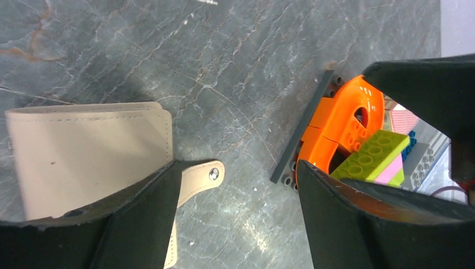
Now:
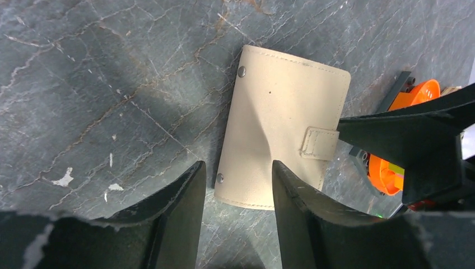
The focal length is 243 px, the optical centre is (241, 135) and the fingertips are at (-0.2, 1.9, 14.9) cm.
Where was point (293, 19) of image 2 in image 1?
[104, 56]
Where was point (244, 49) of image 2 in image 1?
[7, 116]
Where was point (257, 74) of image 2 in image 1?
[26, 146]
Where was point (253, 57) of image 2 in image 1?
[17, 124]
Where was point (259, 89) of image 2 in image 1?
[35, 163]
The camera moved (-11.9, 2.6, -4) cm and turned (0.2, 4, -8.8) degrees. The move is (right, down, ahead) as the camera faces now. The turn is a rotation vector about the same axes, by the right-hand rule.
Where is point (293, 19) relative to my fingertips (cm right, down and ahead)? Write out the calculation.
Match in image 1: (104, 56)
Lens distortion: small
Corrected for the turn = (104, 56) rotated by (-0.2, -4, 8.8) degrees = (95, 32)
Shift in x = 95 - 293 = -198 px
Pixels from centre = 95 - 241 = -146 px
Depth = (focal length * move right - pixels from centre * move ahead) / shift = (243 * (-11.9) - (-146) * (-4)) / (-198) = (-2891.7 - 584) / (-198) = -3475.7 / (-198) = 17.6 cm
Right of the camera = (x - centre x) * depth / focal length = (293 - 241) * 17.6 / 243 = 3.8 cm
Down from the camera = (y - centre y) * depth / focal length = (19 - 135) * 17.6 / 243 = -8.4 cm
Offset = (right, down, depth) - fingertips = (3.8, -8.4, 17.6) - (-0.2, 1.9, 14.9) = (4.0, -10.3, 2.7) cm
Between the fingers? no
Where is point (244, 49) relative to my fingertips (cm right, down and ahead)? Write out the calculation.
Match in image 1: (7, 116)
Lens distortion: small
Corrected for the turn = (7, 116) rotated by (-0.2, -4, 8.8) degrees = (-22, 76)
Shift in x = -22 - 244 = -266 px
Pixels from centre = -22 - 241 = -263 px
Depth = (focal length * move right - pixels from centre * move ahead) / shift = (243 * (-11.9) - (-263) * (-4)) / (-266) = (-2891.7 - 1052) / (-266) = -3943.7 / (-266) = 14.8 cm
Right of the camera = (x - centre x) * depth / focal length = (244 - 241) * 14.8 / 243 = 0.2 cm
Down from the camera = (y - centre y) * depth / focal length = (49 - 135) * 14.8 / 243 = -5.2 cm
Offset = (right, down, depth) - fingertips = (0.2, -5.2, 14.8) - (-0.2, 1.9, 14.9) = (0.4, -7.1, -0.1) cm
Between the fingers? no
